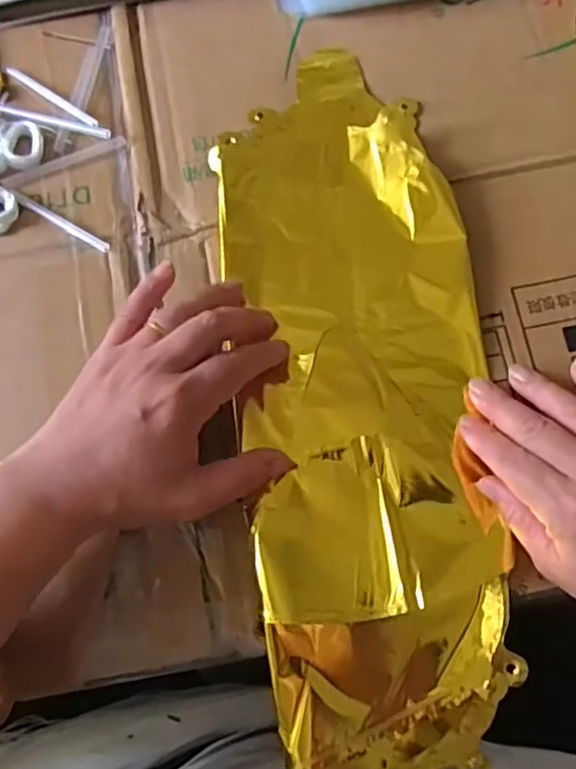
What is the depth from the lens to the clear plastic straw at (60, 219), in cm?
38.9
